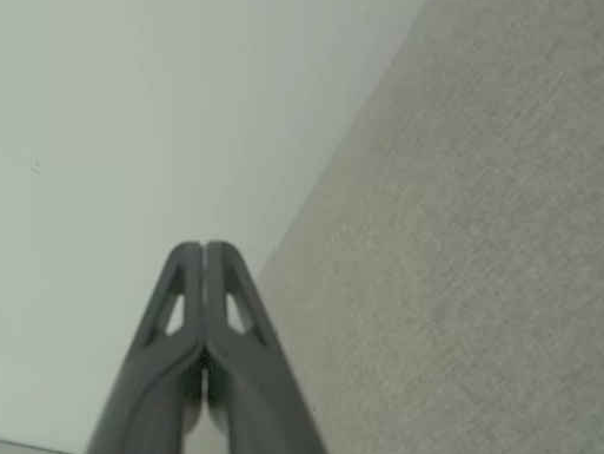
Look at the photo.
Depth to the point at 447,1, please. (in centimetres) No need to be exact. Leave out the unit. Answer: 36
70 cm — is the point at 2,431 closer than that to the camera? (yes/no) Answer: No
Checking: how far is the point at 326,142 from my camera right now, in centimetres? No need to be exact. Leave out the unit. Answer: 68
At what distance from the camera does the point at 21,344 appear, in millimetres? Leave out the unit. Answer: 850
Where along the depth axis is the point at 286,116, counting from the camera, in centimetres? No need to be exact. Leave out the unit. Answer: 66
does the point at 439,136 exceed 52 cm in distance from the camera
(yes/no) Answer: No
